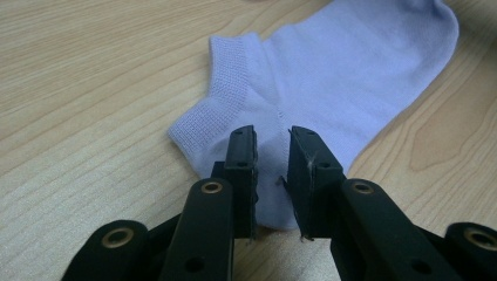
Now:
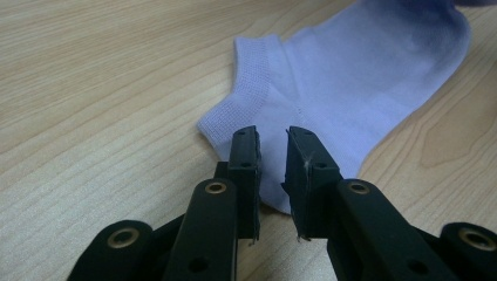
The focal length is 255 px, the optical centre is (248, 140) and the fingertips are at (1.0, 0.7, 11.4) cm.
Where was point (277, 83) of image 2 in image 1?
[256, 85]
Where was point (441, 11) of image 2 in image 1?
[428, 5]
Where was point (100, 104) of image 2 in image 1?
[59, 113]
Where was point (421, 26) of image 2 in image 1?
[408, 21]
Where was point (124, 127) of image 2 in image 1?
[87, 137]
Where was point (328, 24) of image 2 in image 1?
[311, 20]
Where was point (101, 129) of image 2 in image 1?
[60, 140]
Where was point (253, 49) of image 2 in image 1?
[230, 49]
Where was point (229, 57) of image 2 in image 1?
[204, 58]
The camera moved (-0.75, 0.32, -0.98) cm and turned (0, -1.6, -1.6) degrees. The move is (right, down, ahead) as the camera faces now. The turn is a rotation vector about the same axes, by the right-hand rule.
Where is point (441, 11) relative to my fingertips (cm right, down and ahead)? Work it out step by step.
In image 1: (428, 5)
Lens distortion: small
With the camera's turn undone = (428, 5) rotated by (0, 1.6, 1.6) degrees = (443, 7)
Shift in y = 7 - 11 = -4 px, too small to triangulate
Estimated depth ≈ 17.2 cm
Right of the camera = (x - centre x) * depth / focal length = (441 - 248) * 17.2 / 255 = 13.0 cm
Down from the camera = (y - centre y) * depth / focal length = (11 - 140) * 17.2 / 255 = -8.7 cm
From the fingertips = (right, down, depth) - fingertips = (13.0, -8.7, 17.2) - (1.0, 0.7, 11.4) = (12.0, -9.4, 5.8) cm
Would the fingertips close on that exact spot? no
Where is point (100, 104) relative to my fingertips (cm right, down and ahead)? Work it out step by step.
In image 1: (59, 113)
Lens distortion: small
With the camera's turn undone = (59, 113) rotated by (0, 1.6, 1.6) degrees = (71, 108)
Shift in x = 71 - 100 = -29 px
Pixels from centre = 71 - 248 = -177 px
Depth = (focal length * move right - pixels from centre * move ahead) / shift = (255 * (-0.75) - (-177) * (-0.98)) / (-29) = (-191.25 - 173.46) / (-29) = -364.71 / (-29) = 12.6 cm
Right of the camera = (x - centre x) * depth / focal length = (100 - 248) * 12.6 / 255 = -7.3 cm
Down from the camera = (y - centre y) * depth / focal length = (104 - 140) * 12.6 / 255 = -1.8 cm
From the fingertips = (right, down, depth) - fingertips = (-7.3, -1.8, 12.6) - (1.0, 0.7, 11.4) = (-8.3, -2.5, 1.2) cm
Would the fingertips close on that exact spot? no
